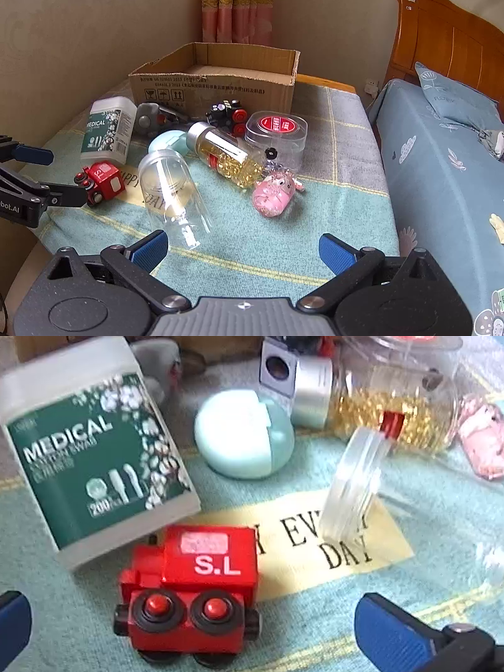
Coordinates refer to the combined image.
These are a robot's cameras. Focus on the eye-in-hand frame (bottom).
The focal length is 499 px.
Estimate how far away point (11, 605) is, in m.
0.120
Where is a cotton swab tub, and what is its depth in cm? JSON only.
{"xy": [92, 442], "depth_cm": 18.8}
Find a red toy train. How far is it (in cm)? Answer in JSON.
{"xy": [190, 595], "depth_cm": 17.6}
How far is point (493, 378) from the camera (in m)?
0.336
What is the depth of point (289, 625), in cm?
19.5
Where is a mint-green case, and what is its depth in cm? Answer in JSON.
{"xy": [243, 433], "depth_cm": 24.4}
